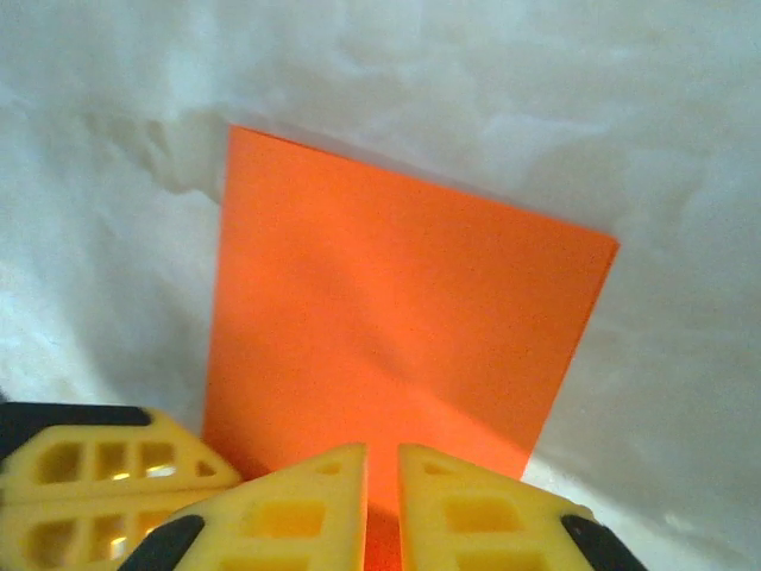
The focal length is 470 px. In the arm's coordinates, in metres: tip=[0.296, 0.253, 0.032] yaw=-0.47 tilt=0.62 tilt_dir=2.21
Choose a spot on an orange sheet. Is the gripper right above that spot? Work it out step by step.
Orange sheet: pixel (395, 308)
Going straight down, the gripper lands at: (432, 424)
Error right in the image ~ -0.010 m
Error up in the image ~ 0.028 m
Image right, in the arm's axes = (cos(yaw), sin(yaw)) = (cos(-0.47), sin(-0.47)) = (0.892, -0.453)
Image up, in the arm's axes = (-sin(yaw), cos(yaw)) = (0.453, 0.892)
Move = error right * image right + error up * image up = -0.010 * (0.892, -0.453) + 0.028 * (0.453, 0.892) = (0.004, 0.030) m
Target = tip + move = (0.296, 0.253) + (0.004, 0.030) = (0.300, 0.283) m
Distance to move = sqrt(0.004**2 + 0.030**2) = 0.030 m
Lined up (within 0.02 m)? 0.030 >= 0.02, so no
